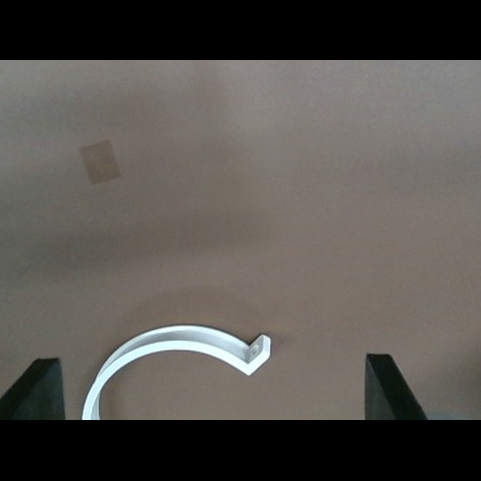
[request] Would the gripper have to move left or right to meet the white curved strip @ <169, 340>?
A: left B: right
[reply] A
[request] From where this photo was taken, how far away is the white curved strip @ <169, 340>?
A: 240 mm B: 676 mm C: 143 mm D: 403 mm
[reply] D
